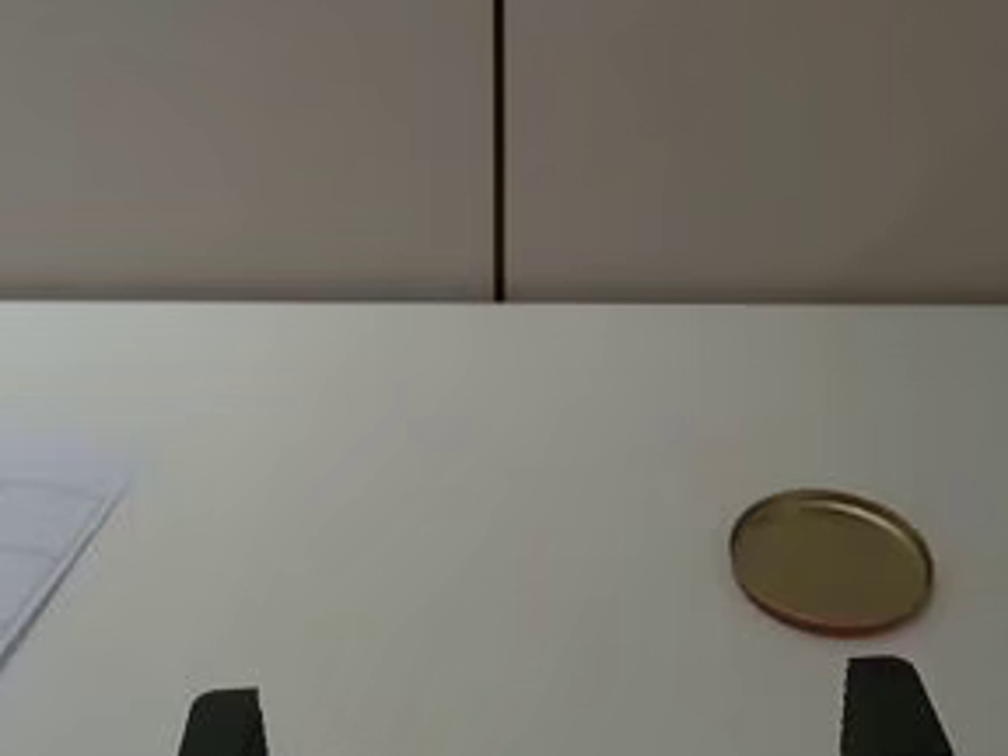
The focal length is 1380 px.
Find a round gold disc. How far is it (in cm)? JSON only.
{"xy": [827, 561], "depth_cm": 45.5}
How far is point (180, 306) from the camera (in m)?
0.570
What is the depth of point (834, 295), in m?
0.584
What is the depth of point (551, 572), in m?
0.453
